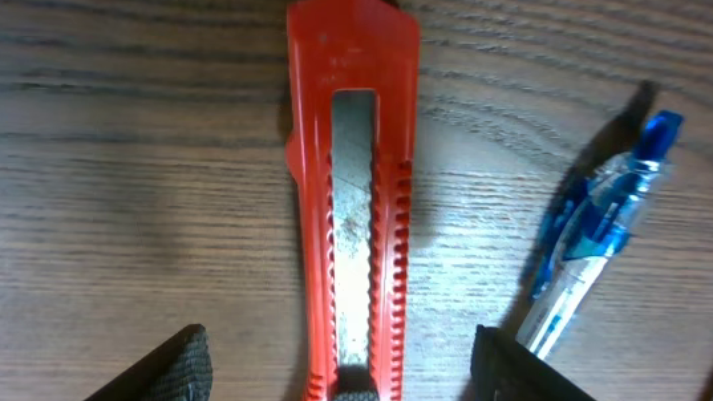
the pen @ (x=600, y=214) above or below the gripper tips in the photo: above
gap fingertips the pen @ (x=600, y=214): 3 in
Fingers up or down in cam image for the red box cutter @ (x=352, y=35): up
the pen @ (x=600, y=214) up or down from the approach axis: up
